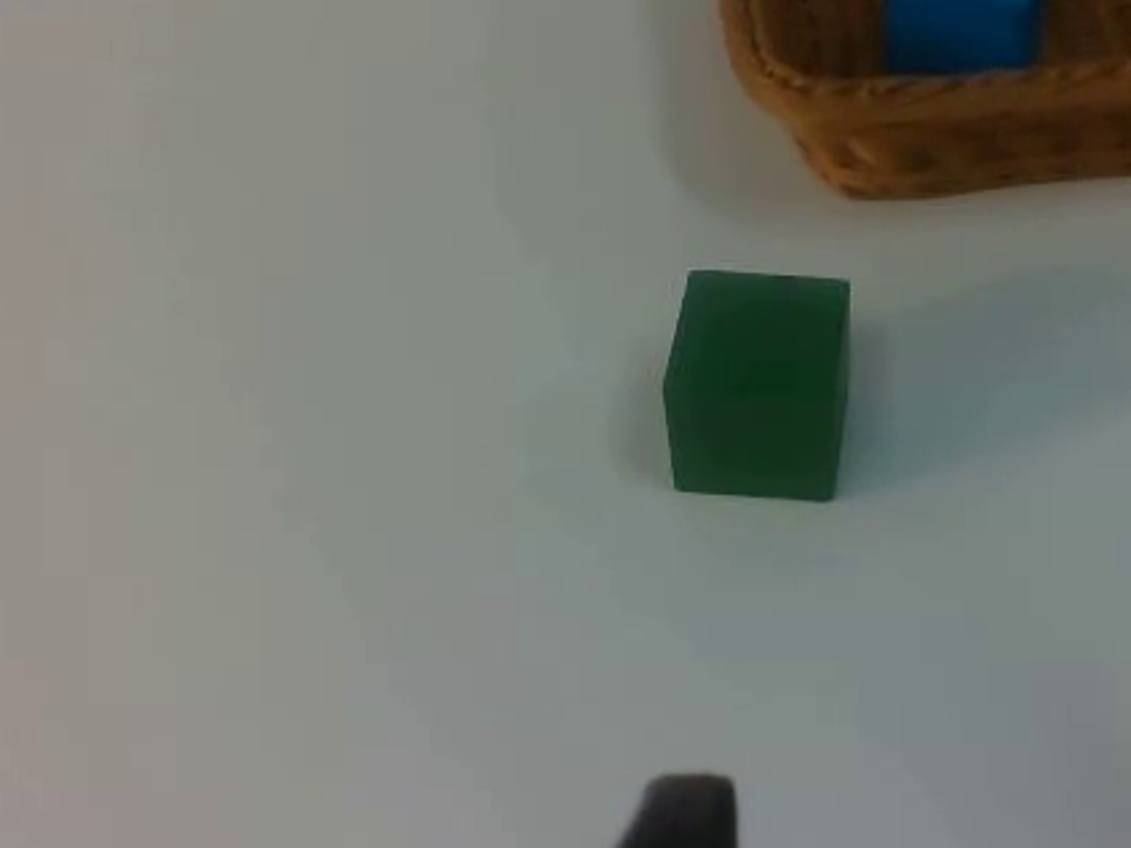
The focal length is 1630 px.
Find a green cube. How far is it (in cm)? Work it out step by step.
Position in the image: (758, 370)
Endpoints: (748, 493), (763, 277)
Size in pixels = sqrt((763 - 748)^2 + (493 - 277)^2) = 217 px
True size: about 6.6 cm
Distance from the camera = focal length * true size / size in pixels = 1630 * 6.6 / 217 = 49.6 cm
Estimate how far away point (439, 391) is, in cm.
53.5
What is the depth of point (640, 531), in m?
0.496
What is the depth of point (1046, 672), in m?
0.459
